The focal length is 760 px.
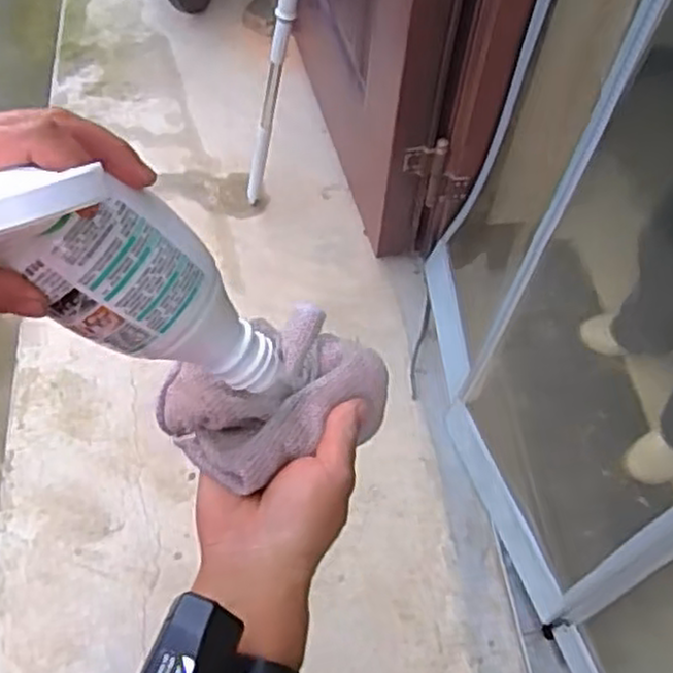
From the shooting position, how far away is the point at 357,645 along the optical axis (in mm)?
1316

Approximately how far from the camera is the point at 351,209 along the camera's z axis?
188.6cm

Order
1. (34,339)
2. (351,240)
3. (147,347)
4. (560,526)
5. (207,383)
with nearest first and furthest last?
1. (147,347)
2. (207,383)
3. (560,526)
4. (34,339)
5. (351,240)

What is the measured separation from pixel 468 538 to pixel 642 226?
753 mm

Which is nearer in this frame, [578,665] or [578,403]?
[578,665]

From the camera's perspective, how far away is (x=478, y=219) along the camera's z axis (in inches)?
62.69

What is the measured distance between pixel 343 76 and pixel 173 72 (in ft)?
1.781

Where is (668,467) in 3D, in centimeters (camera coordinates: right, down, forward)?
(60.2, 23.6, 139.9)

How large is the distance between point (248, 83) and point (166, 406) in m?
1.836

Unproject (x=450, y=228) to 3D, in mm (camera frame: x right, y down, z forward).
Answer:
(238, -225, 1567)

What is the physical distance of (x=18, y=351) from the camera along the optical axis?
1.620m

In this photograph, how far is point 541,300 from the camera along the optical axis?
1698 millimetres

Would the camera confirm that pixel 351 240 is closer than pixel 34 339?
No

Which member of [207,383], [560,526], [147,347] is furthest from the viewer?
[560,526]

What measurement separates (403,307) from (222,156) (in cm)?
67.0

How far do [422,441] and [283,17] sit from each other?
2.846 ft

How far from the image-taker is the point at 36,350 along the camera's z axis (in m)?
1.625

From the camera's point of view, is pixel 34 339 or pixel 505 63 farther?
pixel 34 339

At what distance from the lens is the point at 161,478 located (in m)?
1.484

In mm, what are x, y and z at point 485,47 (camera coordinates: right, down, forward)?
(259, -500, 1287)

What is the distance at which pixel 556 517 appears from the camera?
1.455 metres

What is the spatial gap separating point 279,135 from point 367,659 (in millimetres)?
1279

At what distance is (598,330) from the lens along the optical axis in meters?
1.603
